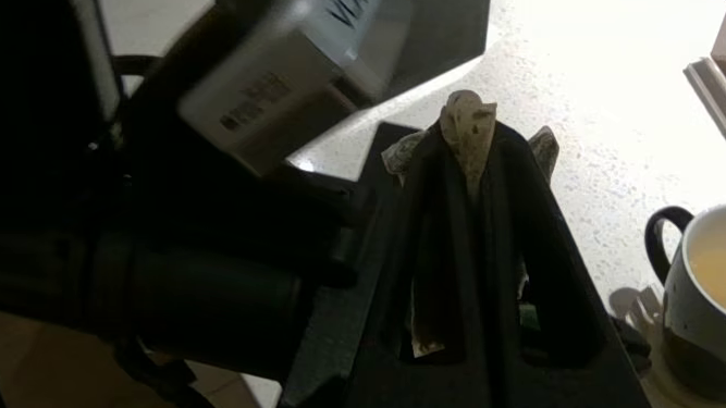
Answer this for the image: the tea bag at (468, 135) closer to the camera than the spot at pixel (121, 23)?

yes

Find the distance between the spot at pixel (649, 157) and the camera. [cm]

~55.3 centimeters

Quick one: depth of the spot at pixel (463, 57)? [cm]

~64.5 centimeters

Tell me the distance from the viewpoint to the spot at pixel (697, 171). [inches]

~21.3 inches

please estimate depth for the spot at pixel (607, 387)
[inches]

~3.0 inches

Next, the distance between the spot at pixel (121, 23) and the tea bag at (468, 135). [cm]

~67.4 centimeters

